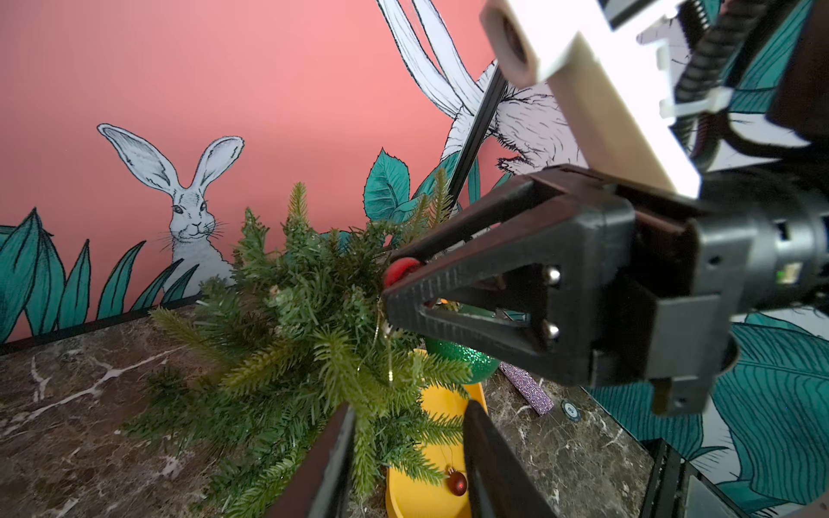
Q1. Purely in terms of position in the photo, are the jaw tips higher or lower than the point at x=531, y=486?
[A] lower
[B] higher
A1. B

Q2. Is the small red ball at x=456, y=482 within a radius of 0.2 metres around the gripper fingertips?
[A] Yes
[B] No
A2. B

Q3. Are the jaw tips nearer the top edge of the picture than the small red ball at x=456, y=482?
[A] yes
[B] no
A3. A

